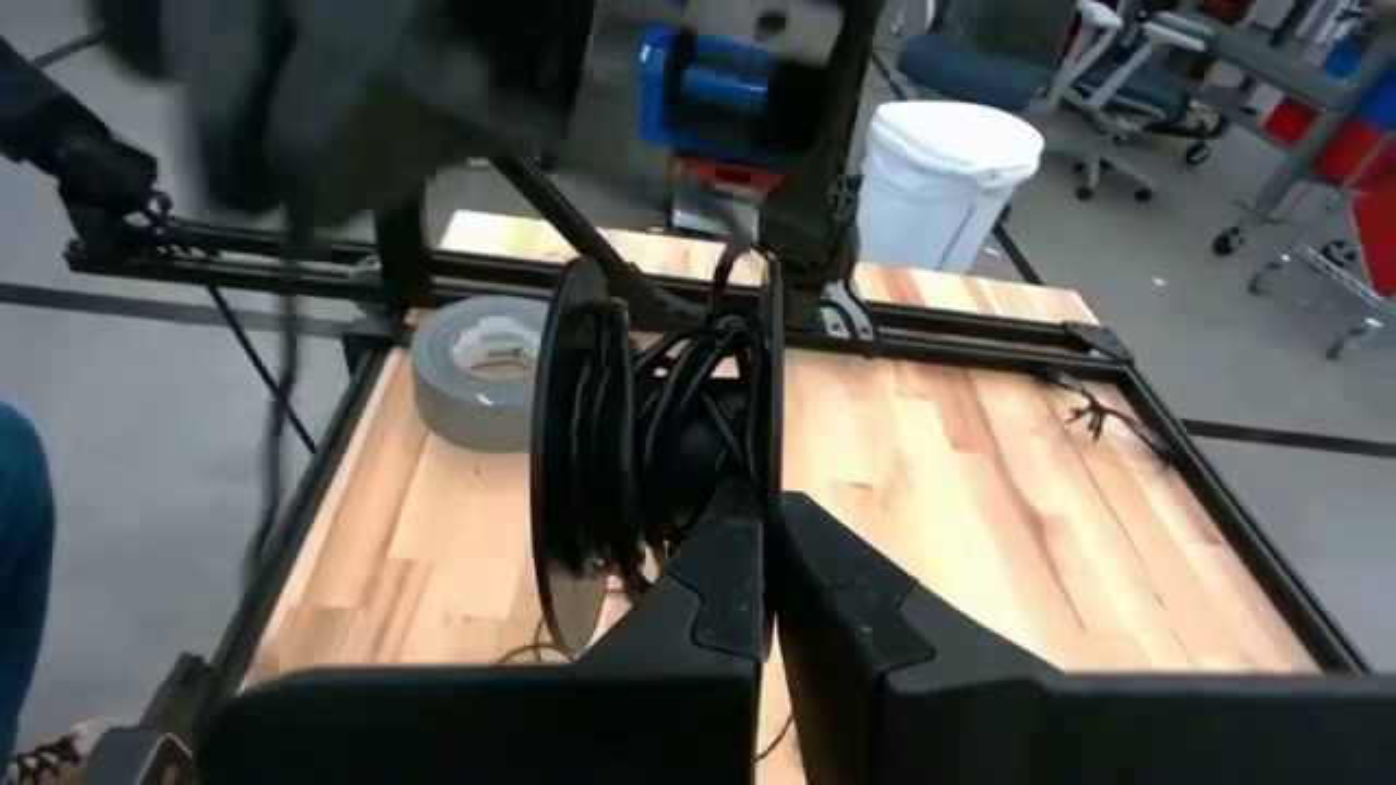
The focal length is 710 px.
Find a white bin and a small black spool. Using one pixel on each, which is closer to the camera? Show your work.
White bin: pixel (952, 153), depth ≈ 164.9 cm
Small black spool: pixel (657, 428), depth ≈ 12.0 cm
Depths: 12.0 < 164.9
Answer: small black spool
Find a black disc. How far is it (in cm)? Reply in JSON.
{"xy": [570, 576], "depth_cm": 11.5}
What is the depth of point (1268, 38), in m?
3.182
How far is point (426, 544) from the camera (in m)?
0.466
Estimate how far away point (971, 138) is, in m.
1.723
